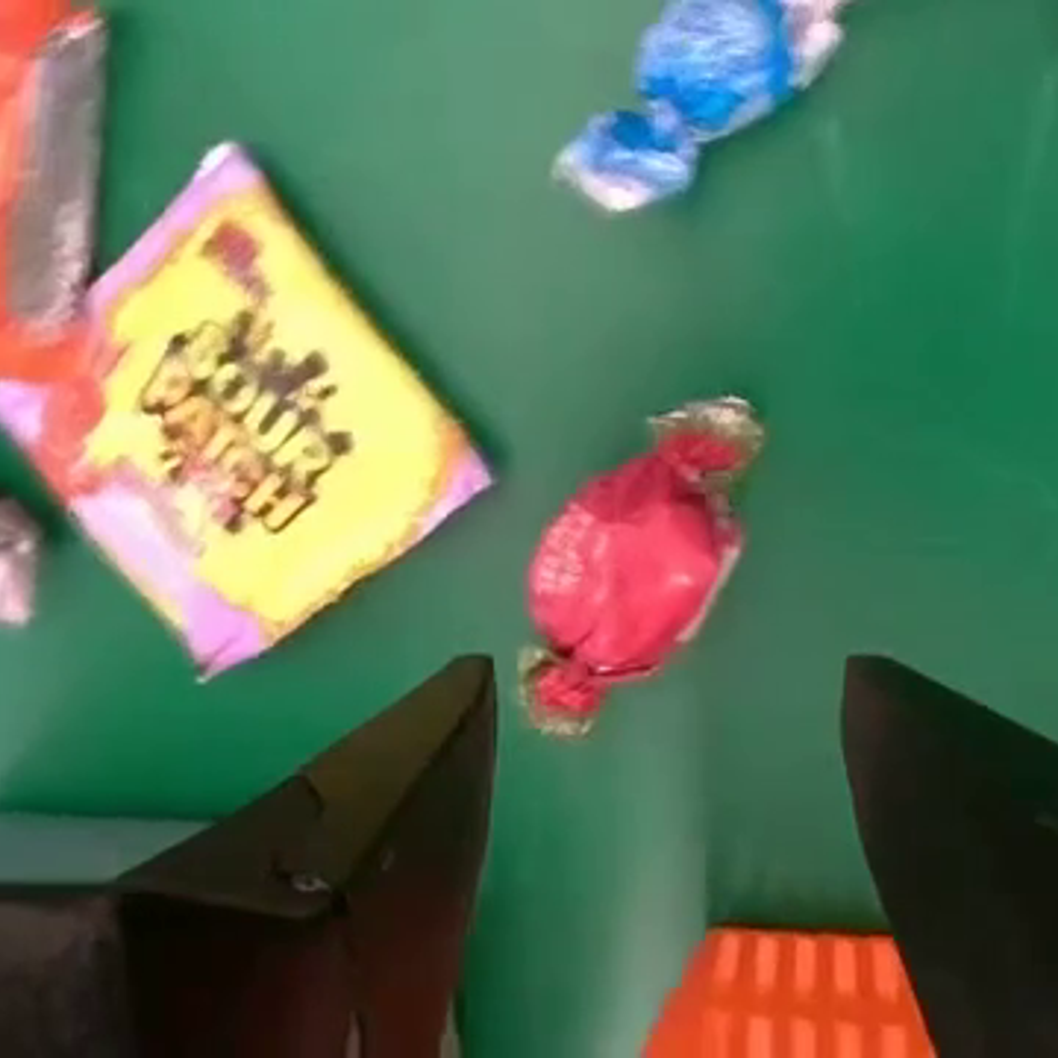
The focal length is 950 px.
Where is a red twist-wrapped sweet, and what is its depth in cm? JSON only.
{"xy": [636, 556], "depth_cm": 15.4}
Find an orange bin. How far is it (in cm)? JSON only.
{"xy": [786, 994], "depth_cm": 17.0}
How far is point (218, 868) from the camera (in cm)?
6.0
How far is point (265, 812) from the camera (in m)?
0.068
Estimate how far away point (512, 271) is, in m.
0.169
